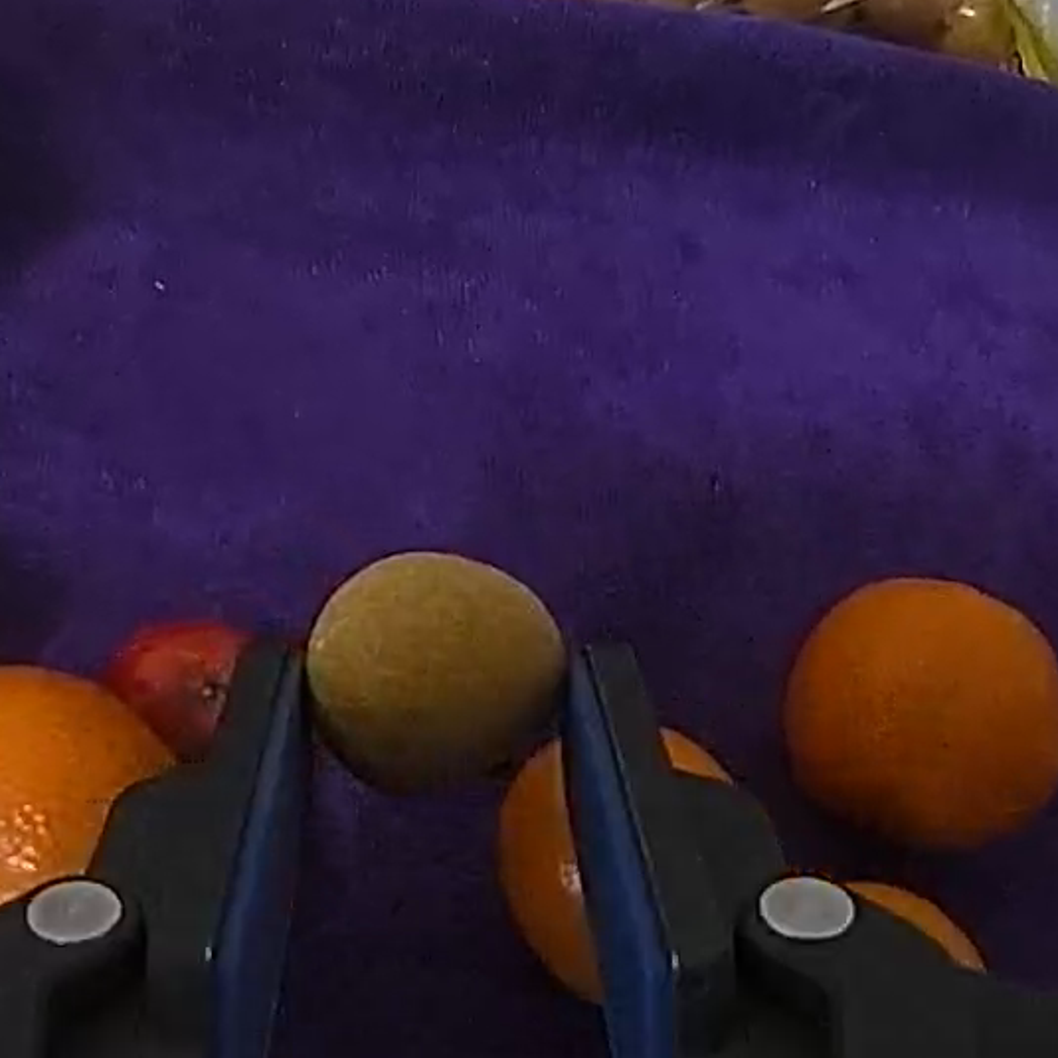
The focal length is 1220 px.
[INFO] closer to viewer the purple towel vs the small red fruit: the small red fruit
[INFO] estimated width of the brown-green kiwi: 2.5 cm
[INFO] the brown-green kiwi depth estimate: 11.1 cm
